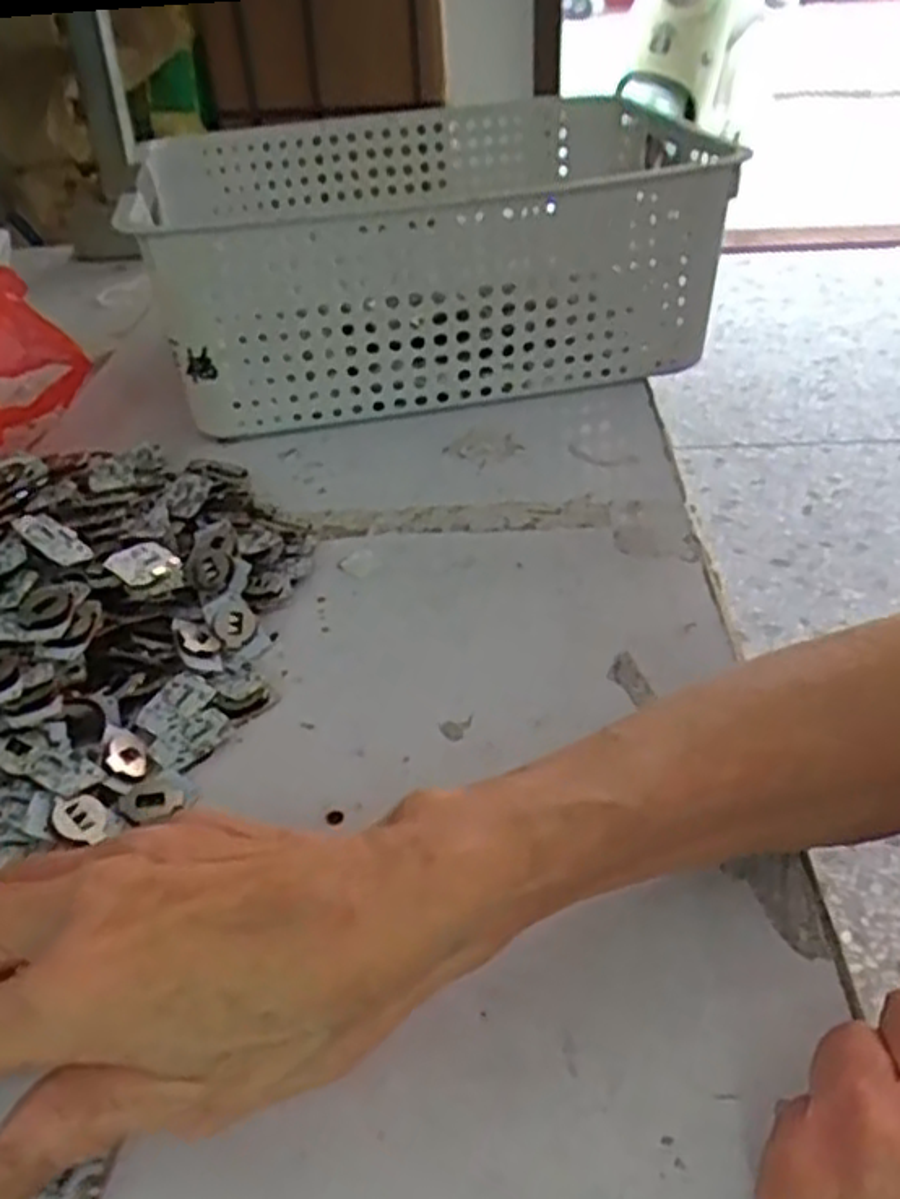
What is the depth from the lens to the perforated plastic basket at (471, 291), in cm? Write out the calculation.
Edge pixels: (138, 242), (751, 152)
Physical size across the view ≈ 41.0 cm
Size in pixels = √((751 - 138)² + (242 - 152)²) = 620 px
Focal length ≈ 960 px
Distance = focal length · physical size / size in pixels = 960 · 41.0 / 620 = 63.5 cm
